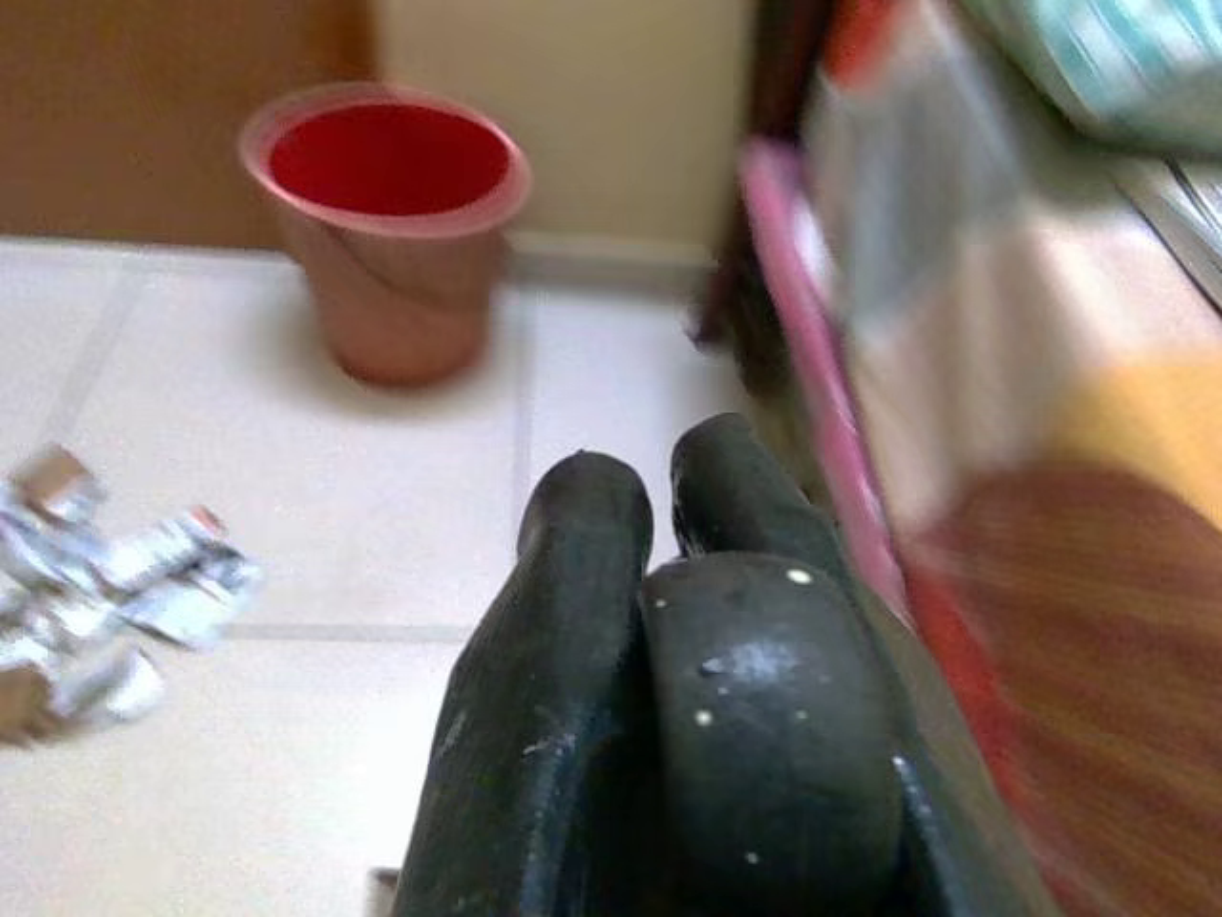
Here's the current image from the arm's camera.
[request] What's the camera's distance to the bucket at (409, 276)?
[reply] That's 85.2 centimeters.
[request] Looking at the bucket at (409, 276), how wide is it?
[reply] That'd be about 27.1 centimeters.
